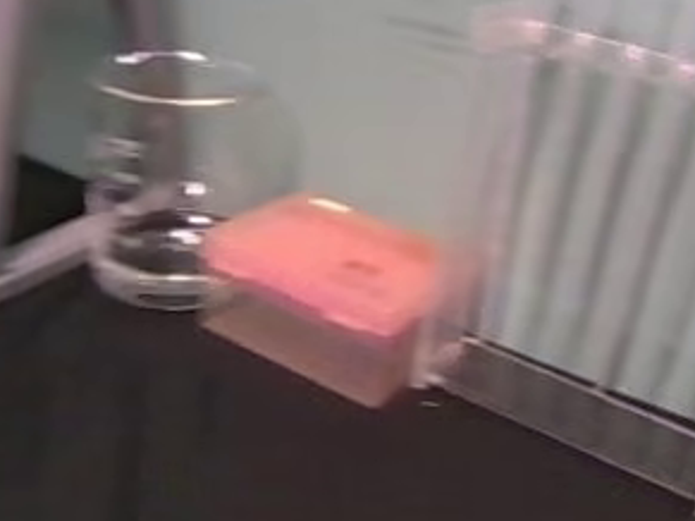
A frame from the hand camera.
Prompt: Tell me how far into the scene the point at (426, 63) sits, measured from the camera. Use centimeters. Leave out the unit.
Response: 48.2

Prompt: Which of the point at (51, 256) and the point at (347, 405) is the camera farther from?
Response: point at (51, 256)

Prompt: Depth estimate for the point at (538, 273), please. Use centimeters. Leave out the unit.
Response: 47.9

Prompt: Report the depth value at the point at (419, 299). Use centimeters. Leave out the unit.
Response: 44.8

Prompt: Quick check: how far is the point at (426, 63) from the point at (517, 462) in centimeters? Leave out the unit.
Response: 20.6

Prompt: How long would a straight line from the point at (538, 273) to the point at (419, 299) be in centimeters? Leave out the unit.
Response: 7.2

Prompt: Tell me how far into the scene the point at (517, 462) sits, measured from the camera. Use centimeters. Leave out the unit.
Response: 41.7

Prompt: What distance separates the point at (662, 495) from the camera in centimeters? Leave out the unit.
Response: 40.3

